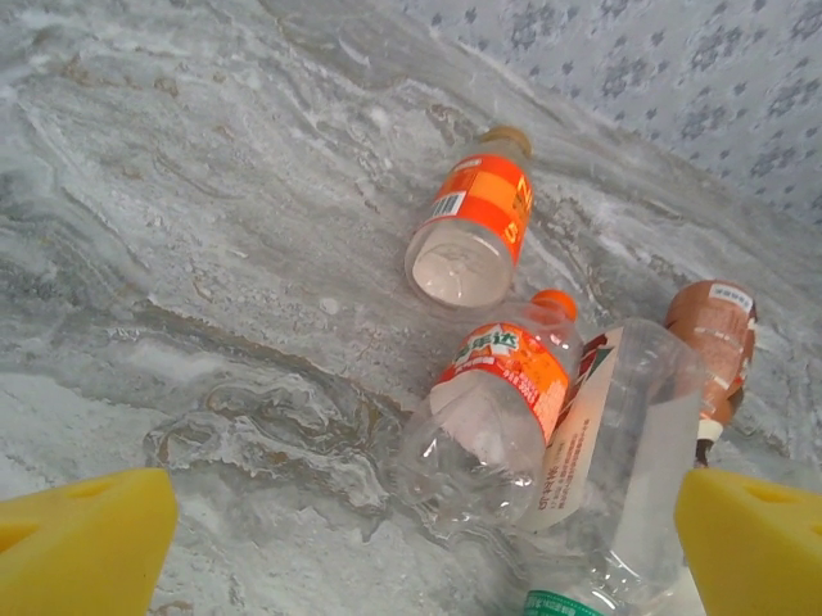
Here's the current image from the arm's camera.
In a straight line, how far is the brown bottle near column 712, row 315 from the fingertips, in cm?
29.9 cm
Along the direction of approach, how far does the white label near column 721, row 291 lie ahead of the tips, in cm?
24.1 cm
Give the along-axis distance from the fingertip plane to the orange label near column 501, row 349. In cm, please.
13.6 cm
left or right to line up w/ the orange label near column 501, row 349?
Right
The white label near column 721, row 291 sideways from the fingers: how far, in cm?
20.0 cm to the right
